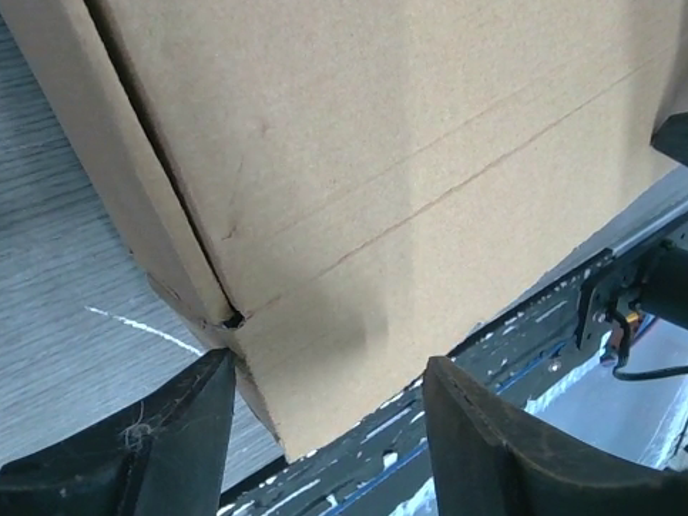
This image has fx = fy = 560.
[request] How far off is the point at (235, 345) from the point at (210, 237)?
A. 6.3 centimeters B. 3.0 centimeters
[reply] B
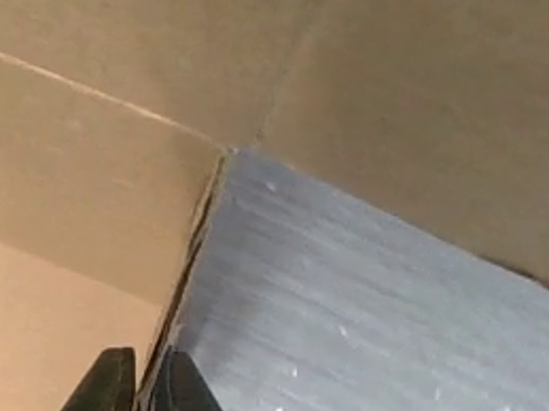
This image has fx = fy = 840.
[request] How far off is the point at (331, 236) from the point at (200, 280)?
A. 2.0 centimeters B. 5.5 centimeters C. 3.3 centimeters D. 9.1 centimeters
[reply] B
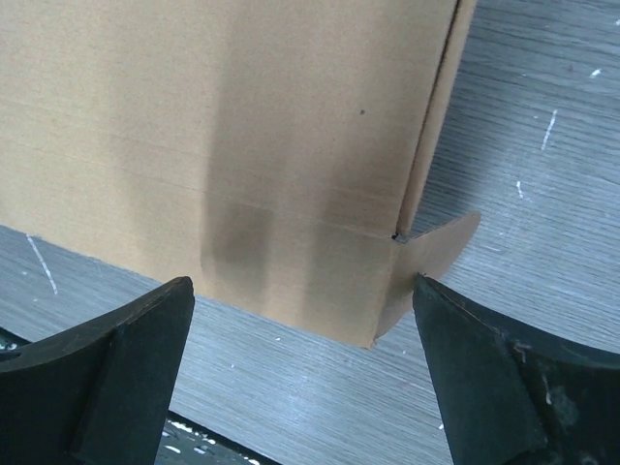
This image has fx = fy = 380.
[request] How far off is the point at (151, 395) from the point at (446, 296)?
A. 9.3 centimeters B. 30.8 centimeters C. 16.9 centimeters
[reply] A
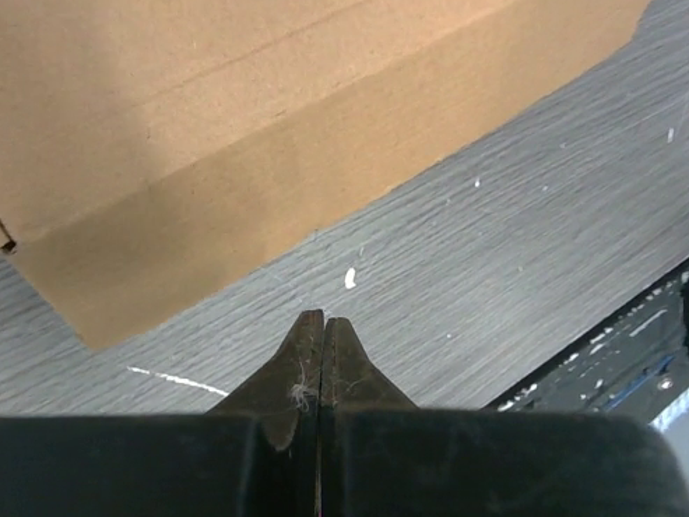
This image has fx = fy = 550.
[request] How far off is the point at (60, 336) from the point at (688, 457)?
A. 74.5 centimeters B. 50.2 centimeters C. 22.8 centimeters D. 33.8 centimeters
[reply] B
